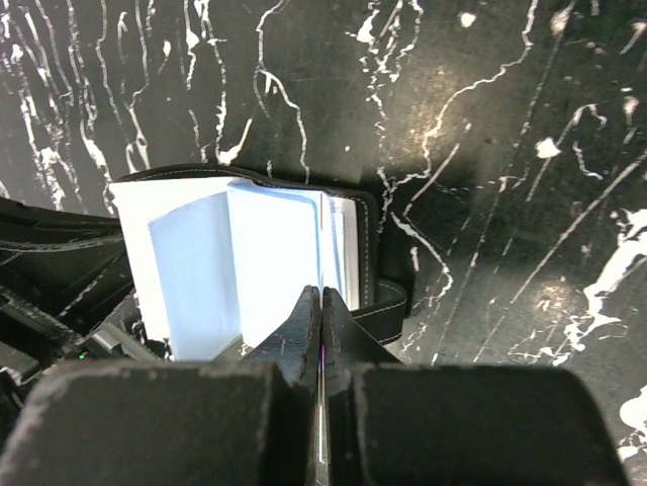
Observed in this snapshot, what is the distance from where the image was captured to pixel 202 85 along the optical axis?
0.201m

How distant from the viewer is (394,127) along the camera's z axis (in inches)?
5.99

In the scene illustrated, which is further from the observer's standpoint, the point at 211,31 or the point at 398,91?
the point at 211,31

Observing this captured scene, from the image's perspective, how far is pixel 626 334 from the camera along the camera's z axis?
0.133m

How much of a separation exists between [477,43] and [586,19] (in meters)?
0.029

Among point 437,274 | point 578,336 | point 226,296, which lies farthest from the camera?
point 226,296

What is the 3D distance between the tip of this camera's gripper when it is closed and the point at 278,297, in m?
0.042

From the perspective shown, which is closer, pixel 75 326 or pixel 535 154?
pixel 535 154

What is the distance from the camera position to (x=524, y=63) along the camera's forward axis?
121 millimetres

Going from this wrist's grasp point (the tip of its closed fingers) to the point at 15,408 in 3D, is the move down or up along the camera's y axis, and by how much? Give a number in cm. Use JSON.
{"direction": "down", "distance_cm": 6.2}

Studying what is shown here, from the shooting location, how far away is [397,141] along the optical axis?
0.504 ft

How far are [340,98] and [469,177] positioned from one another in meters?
0.061

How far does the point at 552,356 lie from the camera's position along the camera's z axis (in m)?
0.150

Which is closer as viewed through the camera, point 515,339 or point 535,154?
point 535,154

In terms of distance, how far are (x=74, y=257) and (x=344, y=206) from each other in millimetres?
146

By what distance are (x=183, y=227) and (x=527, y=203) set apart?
14.1 cm

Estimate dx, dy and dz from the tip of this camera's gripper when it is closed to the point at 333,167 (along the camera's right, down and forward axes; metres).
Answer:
(0.004, -0.054, 0.026)

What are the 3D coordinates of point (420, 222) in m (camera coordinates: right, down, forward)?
(0.037, -0.010, 0.161)

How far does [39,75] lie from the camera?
29.0cm

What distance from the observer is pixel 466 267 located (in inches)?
6.17

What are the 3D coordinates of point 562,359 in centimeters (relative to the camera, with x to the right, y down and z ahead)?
(8.9, 4.3, 14.8)

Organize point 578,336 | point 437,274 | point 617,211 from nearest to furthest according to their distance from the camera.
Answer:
point 617,211 < point 578,336 < point 437,274

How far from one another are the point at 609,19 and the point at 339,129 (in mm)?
94

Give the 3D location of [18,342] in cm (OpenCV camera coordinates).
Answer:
(-15.1, 4.7, 19.2)

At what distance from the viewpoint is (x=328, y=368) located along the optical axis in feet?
0.260

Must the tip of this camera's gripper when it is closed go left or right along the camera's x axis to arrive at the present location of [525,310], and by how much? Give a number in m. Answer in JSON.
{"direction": "right", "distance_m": 0.077}

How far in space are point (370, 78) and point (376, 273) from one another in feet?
0.266
